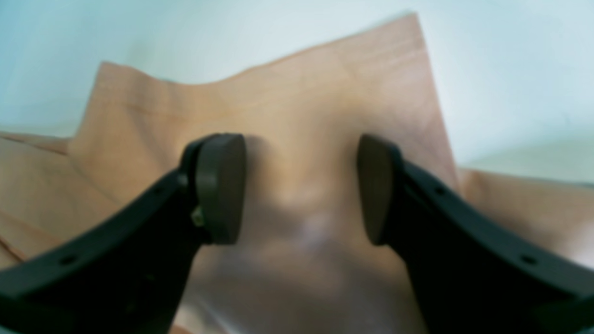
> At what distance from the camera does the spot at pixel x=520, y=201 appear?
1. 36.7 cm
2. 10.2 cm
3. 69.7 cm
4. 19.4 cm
2
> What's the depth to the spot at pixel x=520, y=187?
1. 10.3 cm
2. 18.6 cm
1
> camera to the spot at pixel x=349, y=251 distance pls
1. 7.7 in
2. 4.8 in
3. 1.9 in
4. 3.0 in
2
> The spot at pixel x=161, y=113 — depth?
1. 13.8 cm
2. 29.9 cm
1
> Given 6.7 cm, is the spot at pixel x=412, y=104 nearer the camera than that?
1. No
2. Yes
1
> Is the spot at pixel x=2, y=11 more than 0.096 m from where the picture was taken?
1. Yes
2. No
1
